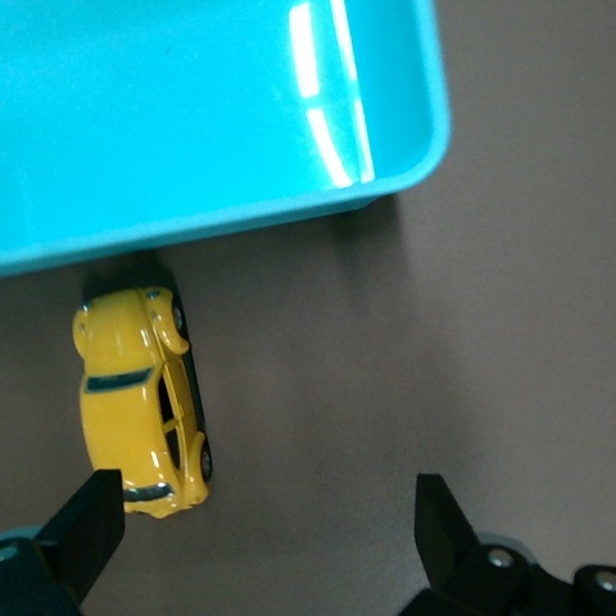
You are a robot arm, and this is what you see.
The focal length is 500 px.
**Question:** Estimate the true distance between the teal bin @ 71,131 and the yellow beetle car @ 141,413. Measure in cm. Leave out the unit.
**Answer:** 13.6

**Question:** What gripper opening do I need for the yellow beetle car in cm? Leave out the unit.
**Answer:** 5.1

**Question:** Longest visible extent of the yellow beetle car in cm? Leave out the unit.
**Answer:** 10.4

**Question:** What distance separates the yellow beetle car from the camera in cm? Leave out the unit.
**Answer:** 20.6

**Question:** For this image, determine the depth of the teal bin. Measure in cm. Leave out the unit.
**Answer:** 23.1

